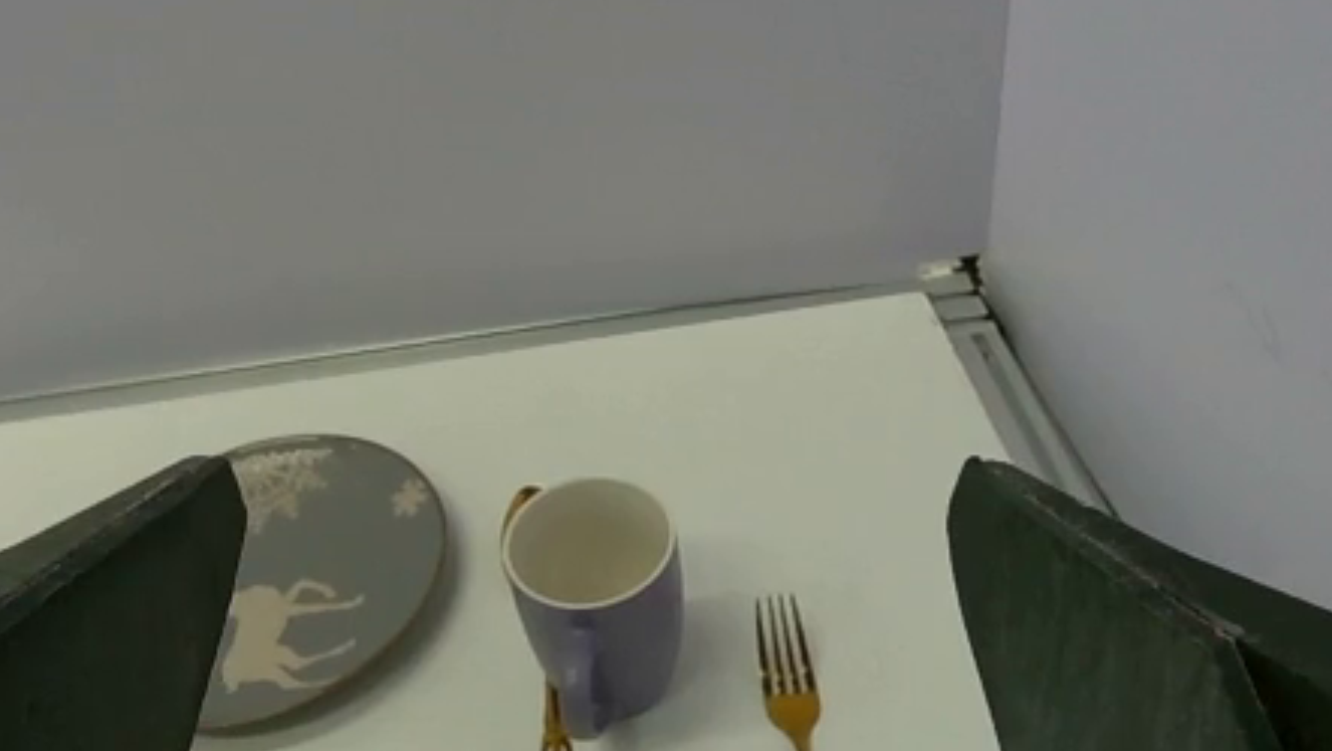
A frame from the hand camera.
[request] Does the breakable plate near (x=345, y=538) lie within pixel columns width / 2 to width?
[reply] No
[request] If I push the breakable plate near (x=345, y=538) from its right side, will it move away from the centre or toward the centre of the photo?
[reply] Away from the centre
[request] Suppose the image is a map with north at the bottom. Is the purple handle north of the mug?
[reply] Yes
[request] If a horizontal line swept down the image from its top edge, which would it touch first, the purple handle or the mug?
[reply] The mug
